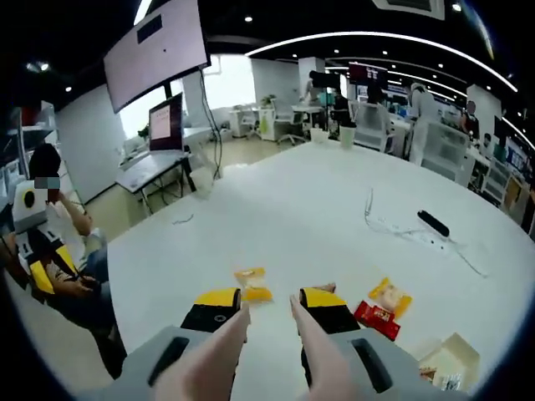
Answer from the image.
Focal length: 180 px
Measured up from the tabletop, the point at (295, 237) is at 0.0 cm.
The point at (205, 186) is 3.9 cm above the tabletop.
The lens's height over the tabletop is 26.6 cm.
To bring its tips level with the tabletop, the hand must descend 14.6 cm.
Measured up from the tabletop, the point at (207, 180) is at 5.4 cm.
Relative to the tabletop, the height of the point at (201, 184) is 4.9 cm.
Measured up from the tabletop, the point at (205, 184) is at 4.5 cm.
